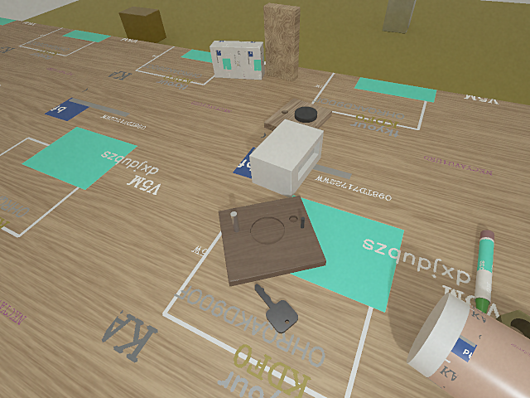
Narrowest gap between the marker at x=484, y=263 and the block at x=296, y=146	20.7cm
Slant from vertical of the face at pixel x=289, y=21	0 deg
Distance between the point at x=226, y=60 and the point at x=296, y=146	30.9cm
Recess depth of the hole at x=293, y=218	0.4cm
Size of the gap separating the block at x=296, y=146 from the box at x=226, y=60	21.4cm
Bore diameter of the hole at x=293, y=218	1.0cm
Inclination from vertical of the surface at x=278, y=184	0 deg
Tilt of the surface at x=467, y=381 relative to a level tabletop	58 deg
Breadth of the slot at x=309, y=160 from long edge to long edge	2.3cm
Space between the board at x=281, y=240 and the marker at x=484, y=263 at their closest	13.8cm
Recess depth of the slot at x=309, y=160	0.7cm
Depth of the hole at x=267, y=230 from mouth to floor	0.3cm
